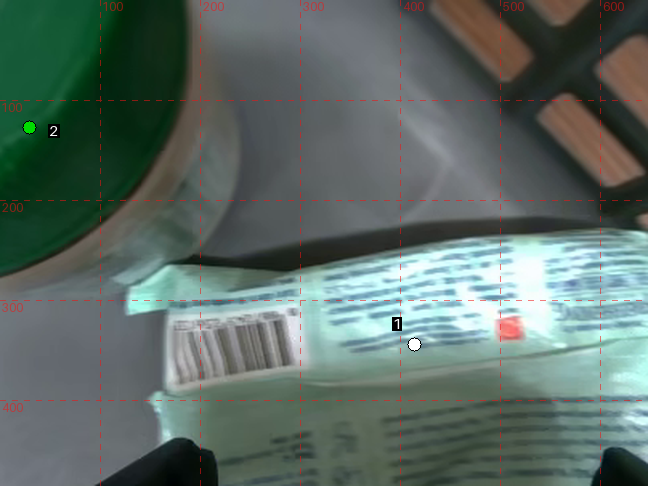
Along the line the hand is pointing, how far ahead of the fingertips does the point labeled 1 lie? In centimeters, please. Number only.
2.4

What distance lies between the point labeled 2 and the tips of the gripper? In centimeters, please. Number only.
7.6

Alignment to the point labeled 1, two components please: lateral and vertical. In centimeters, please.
right 0.4; up 1.2

